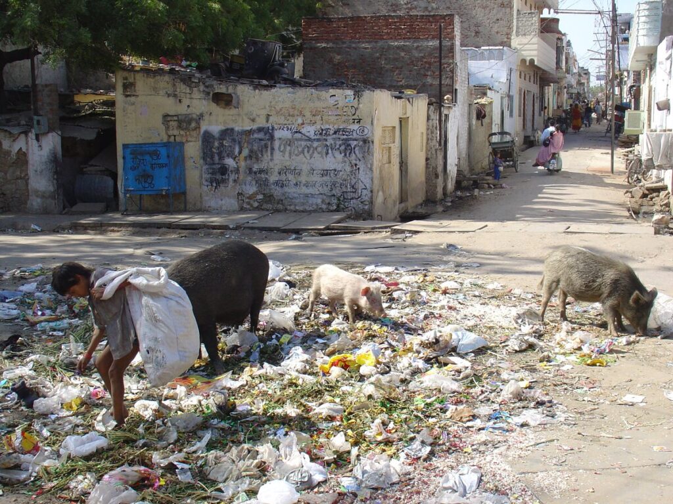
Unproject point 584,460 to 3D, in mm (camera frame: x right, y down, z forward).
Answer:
(1456, 1224, 4273)

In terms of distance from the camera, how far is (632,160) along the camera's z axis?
859 inches

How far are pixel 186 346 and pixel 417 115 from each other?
14.0 meters

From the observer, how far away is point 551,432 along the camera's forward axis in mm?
4688

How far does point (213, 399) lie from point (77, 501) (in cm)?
124

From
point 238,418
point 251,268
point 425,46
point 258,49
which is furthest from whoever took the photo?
point 425,46

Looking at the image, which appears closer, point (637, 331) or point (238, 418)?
point (238, 418)

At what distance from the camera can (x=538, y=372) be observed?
5809mm

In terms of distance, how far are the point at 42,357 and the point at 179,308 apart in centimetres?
202

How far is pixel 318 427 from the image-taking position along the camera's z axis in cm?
477

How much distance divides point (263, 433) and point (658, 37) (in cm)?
1954

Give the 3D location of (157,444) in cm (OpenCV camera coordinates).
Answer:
(-110, 119, 448)

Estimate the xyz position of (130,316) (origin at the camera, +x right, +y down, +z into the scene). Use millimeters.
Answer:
(-1280, 402, 4523)

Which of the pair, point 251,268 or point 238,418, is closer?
point 238,418

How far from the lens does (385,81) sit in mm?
19844

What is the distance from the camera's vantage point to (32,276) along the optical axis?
29.8ft

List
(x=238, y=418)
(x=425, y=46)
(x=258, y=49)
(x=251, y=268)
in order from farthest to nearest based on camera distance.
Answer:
(x=425, y=46)
(x=258, y=49)
(x=251, y=268)
(x=238, y=418)

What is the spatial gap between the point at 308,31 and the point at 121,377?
1720 cm

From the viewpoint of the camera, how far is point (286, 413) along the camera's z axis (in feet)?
16.2

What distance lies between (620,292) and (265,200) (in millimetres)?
9096

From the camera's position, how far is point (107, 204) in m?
15.7

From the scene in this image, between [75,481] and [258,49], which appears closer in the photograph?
[75,481]

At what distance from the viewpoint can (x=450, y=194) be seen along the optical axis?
67.4 ft
